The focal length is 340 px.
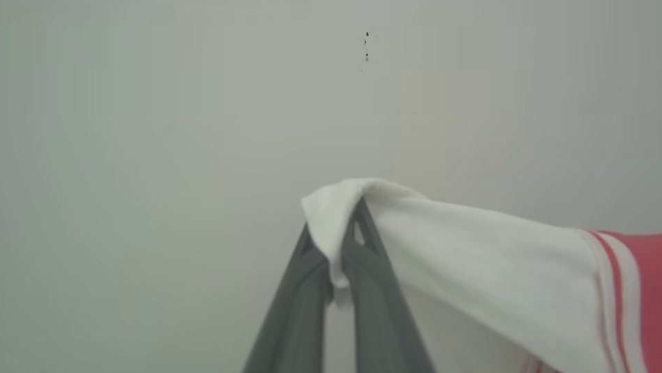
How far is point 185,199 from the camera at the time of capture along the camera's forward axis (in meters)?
0.46

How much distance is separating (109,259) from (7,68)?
26.3cm

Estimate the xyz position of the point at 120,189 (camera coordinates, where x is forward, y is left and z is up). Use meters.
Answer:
(0.452, 0.273, -0.004)

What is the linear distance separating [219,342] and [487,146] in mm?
490

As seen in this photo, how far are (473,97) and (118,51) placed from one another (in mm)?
466

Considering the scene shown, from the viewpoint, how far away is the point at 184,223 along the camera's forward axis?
0.47 metres

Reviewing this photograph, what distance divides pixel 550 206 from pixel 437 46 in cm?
30.7

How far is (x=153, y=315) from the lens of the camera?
49.4 cm

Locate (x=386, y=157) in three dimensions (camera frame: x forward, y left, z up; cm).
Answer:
(47.3, -7.8, 4.1)

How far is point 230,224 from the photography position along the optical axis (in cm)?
47.4

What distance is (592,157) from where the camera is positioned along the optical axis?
1.641 ft

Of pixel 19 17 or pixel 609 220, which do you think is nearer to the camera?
pixel 19 17

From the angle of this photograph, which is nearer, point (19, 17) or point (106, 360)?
point (19, 17)

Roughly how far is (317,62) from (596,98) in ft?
1.41

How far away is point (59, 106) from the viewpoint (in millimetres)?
423

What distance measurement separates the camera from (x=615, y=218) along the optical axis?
1.721 ft

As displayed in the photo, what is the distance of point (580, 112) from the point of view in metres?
0.48

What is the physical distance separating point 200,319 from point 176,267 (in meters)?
0.09

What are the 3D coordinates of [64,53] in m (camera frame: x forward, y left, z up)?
(0.410, 0.320, 0.159)

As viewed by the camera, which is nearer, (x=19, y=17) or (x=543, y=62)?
(x=19, y=17)

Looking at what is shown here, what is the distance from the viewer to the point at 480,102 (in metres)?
0.47
